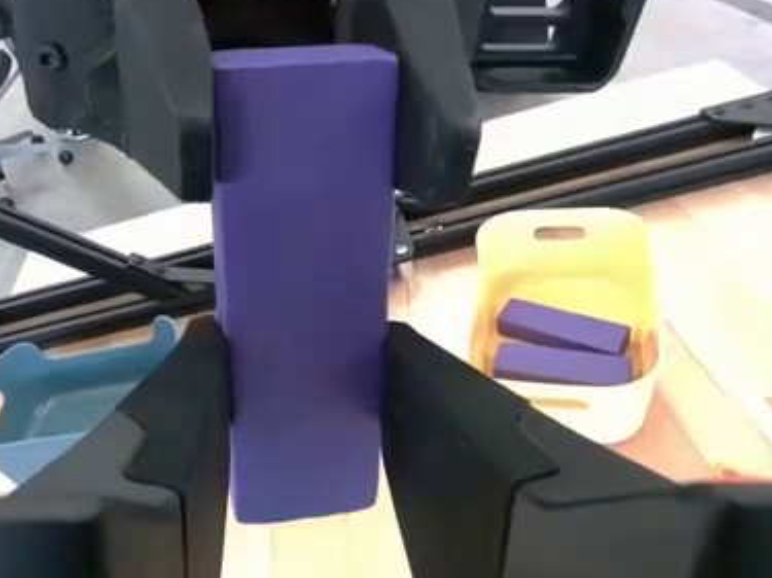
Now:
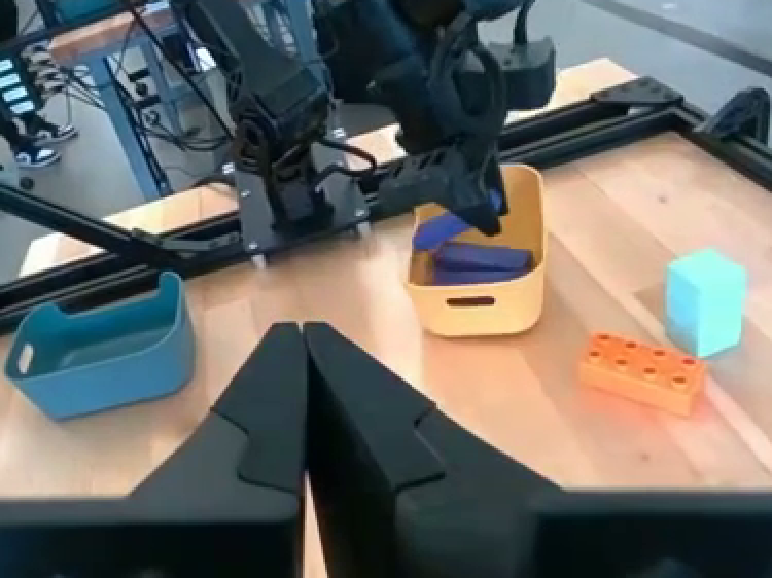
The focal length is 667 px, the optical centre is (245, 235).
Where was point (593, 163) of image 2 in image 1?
[703, 200]
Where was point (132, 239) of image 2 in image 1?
[129, 267]
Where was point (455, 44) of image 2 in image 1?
moved
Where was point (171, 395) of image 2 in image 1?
hidden
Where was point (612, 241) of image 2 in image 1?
[731, 315]
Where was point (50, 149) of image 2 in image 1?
hidden
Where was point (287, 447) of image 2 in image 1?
on the gripper
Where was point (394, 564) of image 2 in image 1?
on the gripper
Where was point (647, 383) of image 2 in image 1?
out of view
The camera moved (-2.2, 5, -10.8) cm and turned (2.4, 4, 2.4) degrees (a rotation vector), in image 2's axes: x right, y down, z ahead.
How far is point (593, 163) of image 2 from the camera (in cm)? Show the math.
Match in image 1: (703, 200)
Lens distortion: small
Without the rotation = (703, 200) rotated by (-2.4, -4, -2.4) degrees = (636, 212)
Parallax in y = 212 - 163 = 49 px
Pixels from centre = 212 - 235 = -23 px
Depth = (focal length × move down - pixels from centre × move ahead) / parallax = (667 × 5 - (-23) × (-10.8)) / 49 = (3335 - 248.4) / 49 = 3086.6 / 49 = 63.0 cm
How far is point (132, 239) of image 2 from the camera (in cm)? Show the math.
Match in image 1: (129, 267)
Lens distortion: small
Without the rotation = (129, 267) rotated by (-2.4, -4, -2.4) degrees = (82, 302)
Parallax in y = 302 - 239 = 63 px
Pixels from centre = 302 - 235 = 67 px
Depth = (focal length × move down - pixels from centre × move ahead) / parallax = (667 × 5 - 67 × (-10.8)) / 63 = (3335 - (-723.6)) / 63 = 4058.6 / 63 = 64.4 cm
